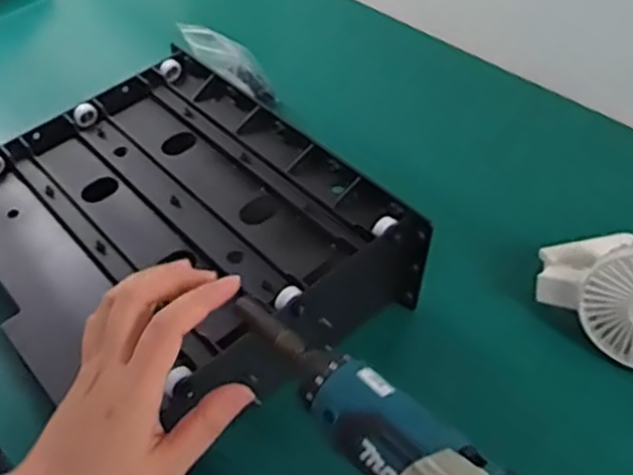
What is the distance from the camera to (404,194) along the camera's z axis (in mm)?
887

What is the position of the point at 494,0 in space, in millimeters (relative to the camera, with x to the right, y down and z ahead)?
(210, -285, 859)

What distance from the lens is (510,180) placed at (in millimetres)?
803

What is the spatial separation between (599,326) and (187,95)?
422 millimetres

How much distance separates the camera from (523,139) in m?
0.814

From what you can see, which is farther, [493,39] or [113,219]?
[493,39]

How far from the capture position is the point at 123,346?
339mm

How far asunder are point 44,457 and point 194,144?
0.351 m

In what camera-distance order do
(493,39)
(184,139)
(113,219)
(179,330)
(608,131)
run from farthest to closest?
(493,39) → (608,131) → (184,139) → (113,219) → (179,330)

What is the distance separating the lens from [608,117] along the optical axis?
766mm

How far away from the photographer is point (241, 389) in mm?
349

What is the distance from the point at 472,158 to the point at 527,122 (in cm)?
7.2

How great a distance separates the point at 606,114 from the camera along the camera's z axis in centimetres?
76.8

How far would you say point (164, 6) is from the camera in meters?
1.213

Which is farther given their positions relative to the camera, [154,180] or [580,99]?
[580,99]

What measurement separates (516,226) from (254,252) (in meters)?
0.356

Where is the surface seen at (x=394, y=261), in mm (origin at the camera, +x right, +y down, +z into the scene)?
(61, 19, 568)

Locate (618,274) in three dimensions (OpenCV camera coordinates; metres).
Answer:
(0.232, 0.029, 0.566)

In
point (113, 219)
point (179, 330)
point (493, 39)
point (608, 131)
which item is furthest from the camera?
point (493, 39)

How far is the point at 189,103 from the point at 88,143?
106 millimetres

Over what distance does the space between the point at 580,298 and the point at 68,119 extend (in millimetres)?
474

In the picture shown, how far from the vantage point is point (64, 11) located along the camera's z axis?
131.0cm
